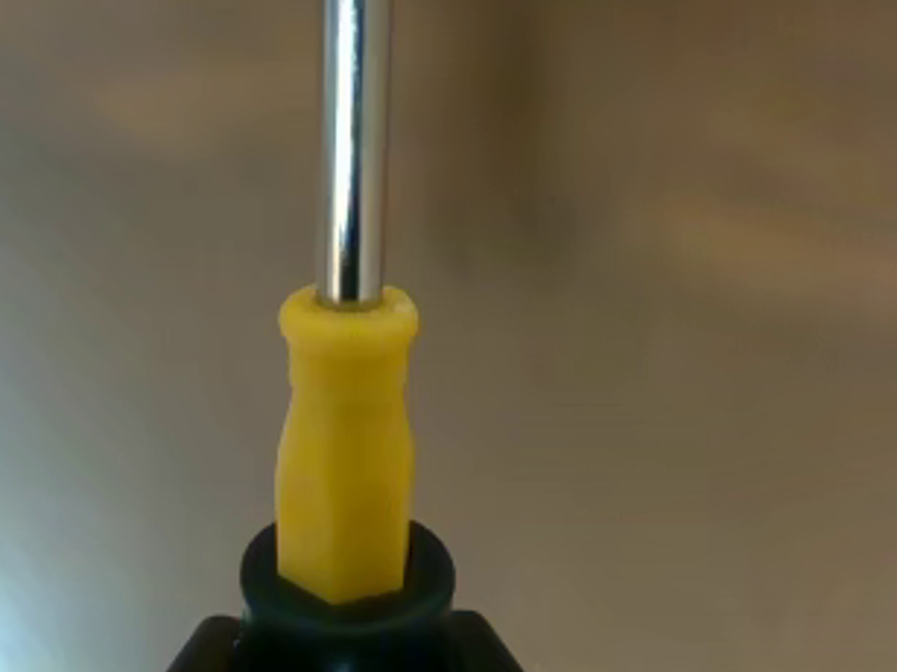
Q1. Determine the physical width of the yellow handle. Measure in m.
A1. 0.011 metres

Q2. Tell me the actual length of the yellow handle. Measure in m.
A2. 0.026 metres

